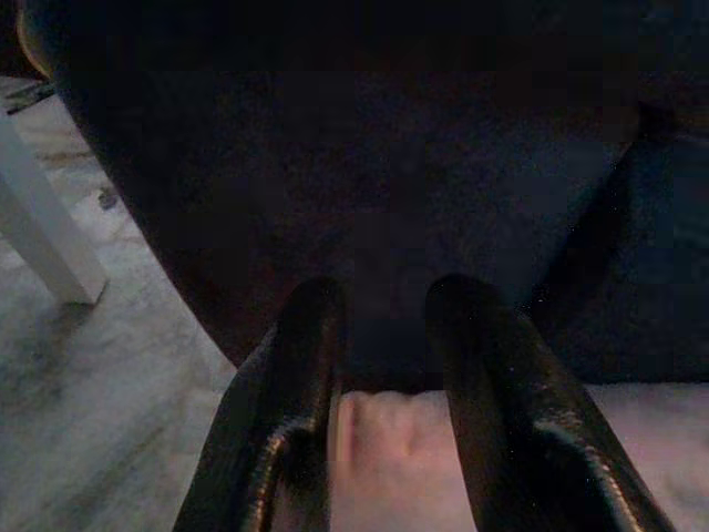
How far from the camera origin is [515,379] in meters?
0.062

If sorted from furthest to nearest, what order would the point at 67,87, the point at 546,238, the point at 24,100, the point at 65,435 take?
the point at 24,100
the point at 65,435
the point at 546,238
the point at 67,87

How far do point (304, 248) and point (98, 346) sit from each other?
48.6 cm

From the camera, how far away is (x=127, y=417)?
520mm

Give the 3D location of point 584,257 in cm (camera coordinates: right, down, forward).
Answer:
(10.7, -0.6, 21.3)

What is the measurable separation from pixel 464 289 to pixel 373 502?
12.9 cm

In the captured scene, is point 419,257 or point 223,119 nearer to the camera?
point 223,119

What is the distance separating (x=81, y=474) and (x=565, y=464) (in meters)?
0.570

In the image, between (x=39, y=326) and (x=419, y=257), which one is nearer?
(x=419, y=257)

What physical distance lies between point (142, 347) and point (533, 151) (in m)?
0.559

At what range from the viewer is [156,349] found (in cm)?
57.9

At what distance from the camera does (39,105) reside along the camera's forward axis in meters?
0.881

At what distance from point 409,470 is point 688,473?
0.138 meters

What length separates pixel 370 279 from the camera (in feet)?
0.785

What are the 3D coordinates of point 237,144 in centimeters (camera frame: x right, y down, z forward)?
(-4.8, -4.9, 17.5)

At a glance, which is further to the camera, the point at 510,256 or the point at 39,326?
the point at 39,326

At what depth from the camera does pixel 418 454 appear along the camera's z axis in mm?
185

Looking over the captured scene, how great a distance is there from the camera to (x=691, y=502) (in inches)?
8.16

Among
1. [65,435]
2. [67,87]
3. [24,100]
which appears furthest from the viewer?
[24,100]

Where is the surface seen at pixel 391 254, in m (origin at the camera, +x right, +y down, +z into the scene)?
(0.016, -0.007, 0.223)

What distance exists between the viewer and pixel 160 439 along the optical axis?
1.658 ft

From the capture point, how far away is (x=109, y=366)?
1.842 ft

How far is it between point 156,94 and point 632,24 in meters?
0.148
